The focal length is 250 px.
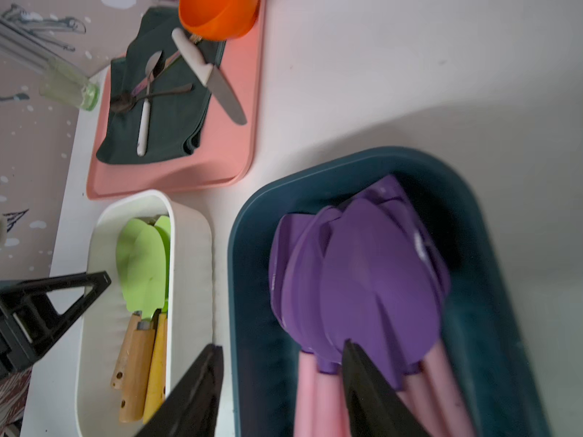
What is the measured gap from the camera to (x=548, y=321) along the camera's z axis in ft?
0.524

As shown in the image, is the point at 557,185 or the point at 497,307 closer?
the point at 497,307

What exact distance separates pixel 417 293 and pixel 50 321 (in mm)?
296

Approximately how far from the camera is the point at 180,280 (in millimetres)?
233

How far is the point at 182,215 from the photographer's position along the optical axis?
0.247 meters

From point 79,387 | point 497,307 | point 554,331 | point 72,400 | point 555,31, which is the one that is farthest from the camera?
point 72,400

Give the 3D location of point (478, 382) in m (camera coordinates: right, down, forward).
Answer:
(0.117, 0.096, 0.162)

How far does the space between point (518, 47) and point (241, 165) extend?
0.252m

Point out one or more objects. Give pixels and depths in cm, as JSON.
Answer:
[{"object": "dark blue box", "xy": [250, 265], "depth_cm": 21.4}, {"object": "yellow handle", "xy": [155, 370], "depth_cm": 26.3}]

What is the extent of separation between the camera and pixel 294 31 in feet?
0.932

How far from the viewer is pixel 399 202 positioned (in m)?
0.169

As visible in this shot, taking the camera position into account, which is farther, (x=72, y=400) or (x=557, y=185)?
(x=72, y=400)

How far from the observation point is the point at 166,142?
348 mm

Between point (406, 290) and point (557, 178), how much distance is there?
0.395 ft

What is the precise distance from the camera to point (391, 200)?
0.564 ft

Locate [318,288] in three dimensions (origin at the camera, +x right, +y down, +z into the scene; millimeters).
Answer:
(18, 46, 176)

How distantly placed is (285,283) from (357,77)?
19.5cm

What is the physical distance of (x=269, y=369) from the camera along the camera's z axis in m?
0.210
